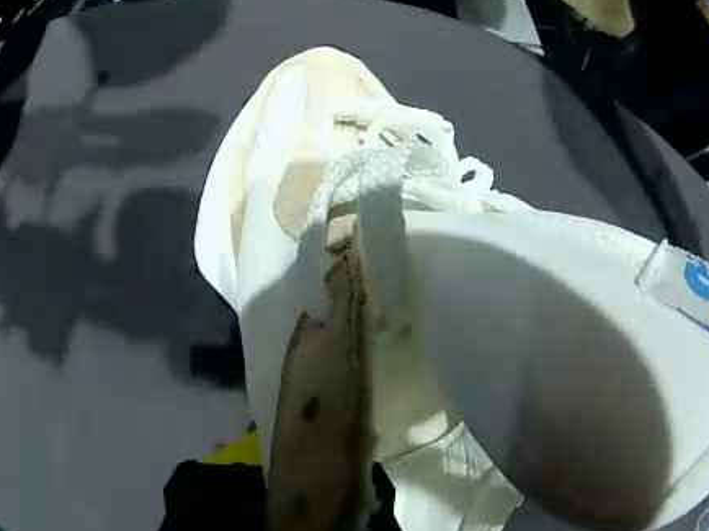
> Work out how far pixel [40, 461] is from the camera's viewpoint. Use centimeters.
15.9 centimeters
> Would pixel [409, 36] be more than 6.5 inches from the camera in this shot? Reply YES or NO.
YES
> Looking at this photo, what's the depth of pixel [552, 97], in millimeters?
273 millimeters
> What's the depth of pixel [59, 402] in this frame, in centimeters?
17.3 centimeters
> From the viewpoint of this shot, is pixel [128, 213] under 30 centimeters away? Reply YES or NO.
YES
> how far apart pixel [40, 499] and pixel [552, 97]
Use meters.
0.609 meters
